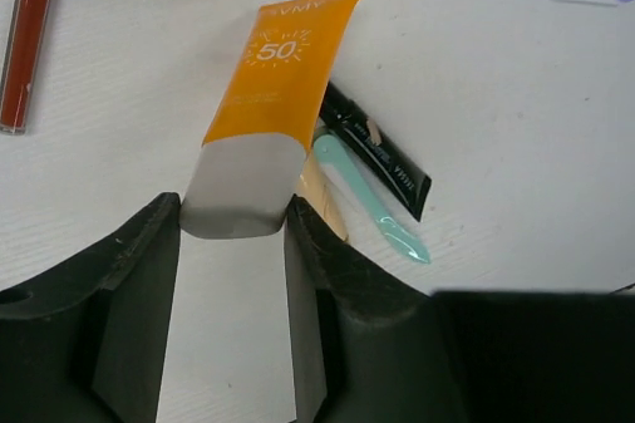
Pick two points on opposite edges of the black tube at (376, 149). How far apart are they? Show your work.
Physical size ≈ 1.7 cm
Opposite edges: (364, 162), (388, 138)
Apparent size = √((388 − 364)² + (162 − 138)²) = 34 px
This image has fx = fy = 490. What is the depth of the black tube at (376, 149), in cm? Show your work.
Distance = focal length × physical size / apparent size = 490 × 1.7 / 34 = 24.5 cm
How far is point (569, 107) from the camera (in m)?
0.279
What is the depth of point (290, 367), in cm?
28.1
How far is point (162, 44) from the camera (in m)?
0.220
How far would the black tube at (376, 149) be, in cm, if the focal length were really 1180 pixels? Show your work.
Distance = focal length × physical size / apparent size = 1180 × 1.7 / 34 = 59.0 cm
